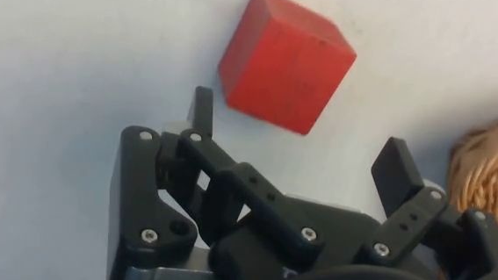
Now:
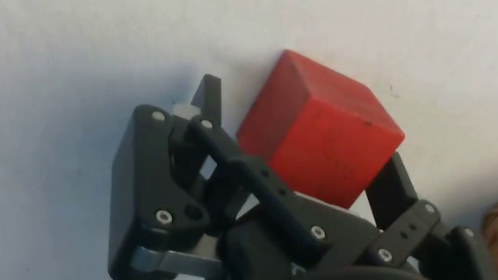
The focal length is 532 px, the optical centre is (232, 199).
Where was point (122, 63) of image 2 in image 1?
[115, 2]
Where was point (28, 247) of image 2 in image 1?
[41, 176]
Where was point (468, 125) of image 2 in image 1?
[428, 59]
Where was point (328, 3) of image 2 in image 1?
out of view
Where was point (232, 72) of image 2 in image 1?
[211, 9]
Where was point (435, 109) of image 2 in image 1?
[396, 43]
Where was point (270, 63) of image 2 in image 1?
[244, 0]
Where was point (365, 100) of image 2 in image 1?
[324, 27]
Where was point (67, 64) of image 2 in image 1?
[68, 3]
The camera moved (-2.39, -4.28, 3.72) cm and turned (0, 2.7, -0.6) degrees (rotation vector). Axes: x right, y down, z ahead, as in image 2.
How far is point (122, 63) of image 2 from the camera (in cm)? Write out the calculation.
In image 1: (115, 2)
Lens distortion: small
Without the rotation = (115, 2) rotated by (0, -2.7, 0.6) degrees = (91, -2)
Disparity in y = -2 − 63 = -65 px
Pixels from centre = -2 − 199 = -201 px
Depth = (focal length × move down − pixels from centre × move ahead) ÷ disparity = (532 × (-4.28) − (-201) × 3.72) ÷ (-65) = (-2276.96 − (-747.72)) ÷ (-65) = -1529.24 ÷ (-65) = 23.5 cm
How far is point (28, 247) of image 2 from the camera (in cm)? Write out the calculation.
In image 1: (41, 176)
Lens distortion: small
Without the rotation = (41, 176) rotated by (0, -2.7, 0.6) degrees = (12, 173)
Disparity in y = 173 − 247 = -74 px
Pixels from centre = 173 − 199 = -26 px
Depth = (focal length × move down − pixels from centre × move ahead) ÷ disparity = (532 × (-4.28) − (-26) × 3.72) ÷ (-74) = (-2276.96 − (-96.72)) ÷ (-74) = -2180.24 ÷ (-74) = 29.5 cm
